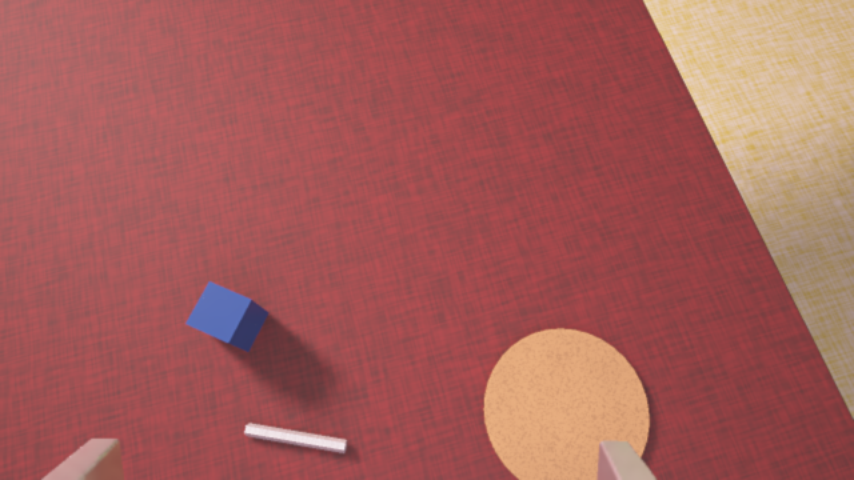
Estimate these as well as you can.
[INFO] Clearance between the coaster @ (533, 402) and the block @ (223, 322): 0.15 m
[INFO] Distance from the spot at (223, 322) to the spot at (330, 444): 0.10 m
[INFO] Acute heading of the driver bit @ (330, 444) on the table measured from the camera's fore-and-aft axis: 78 deg
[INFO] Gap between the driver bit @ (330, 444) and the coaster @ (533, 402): 0.08 m
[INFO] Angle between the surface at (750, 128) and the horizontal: 0 deg
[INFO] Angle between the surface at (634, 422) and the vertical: 90 deg
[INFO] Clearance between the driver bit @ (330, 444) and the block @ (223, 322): 0.04 m
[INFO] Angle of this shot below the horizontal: 71 deg
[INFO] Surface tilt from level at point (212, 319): 0 deg
